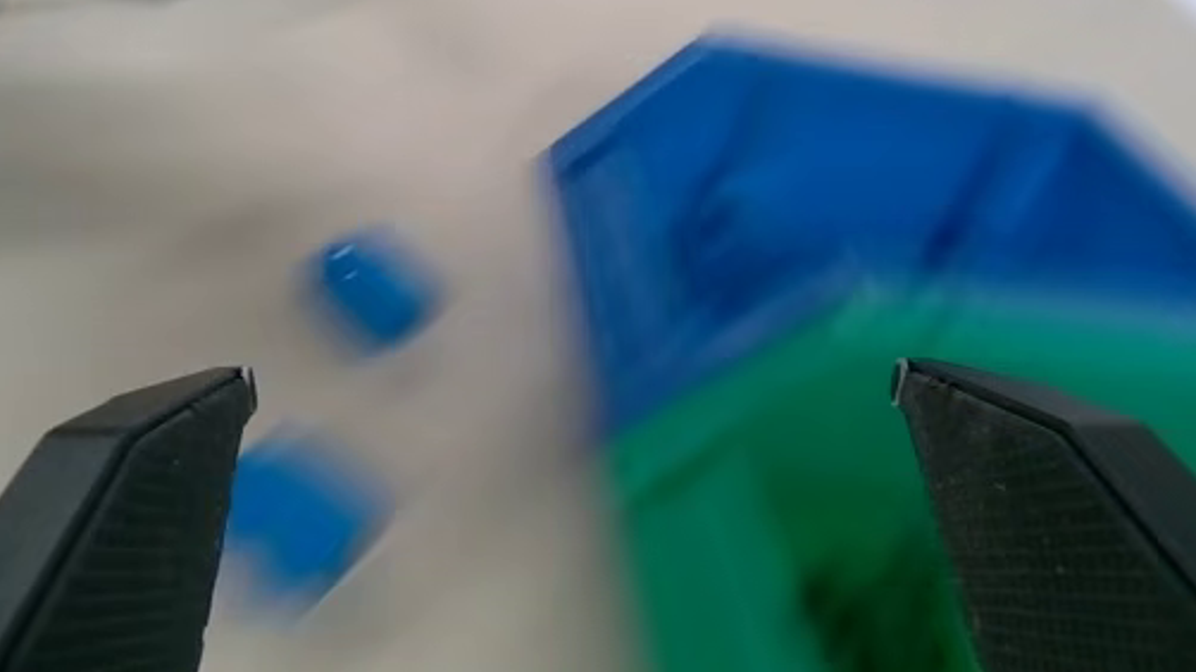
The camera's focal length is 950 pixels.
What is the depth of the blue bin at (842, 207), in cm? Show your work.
Physical span ≈ 17.4 cm
Edges: (573, 247), (1153, 162)
Apparent span = √((1153 − 573)² + (247 − 162)²) = 586 px
Depth = focal length × physical span ÷ apparent span = 950 × 17.4 ÷ 586 = 28.2 cm
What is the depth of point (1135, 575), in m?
0.065
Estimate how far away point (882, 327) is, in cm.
17.7
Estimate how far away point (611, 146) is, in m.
0.276
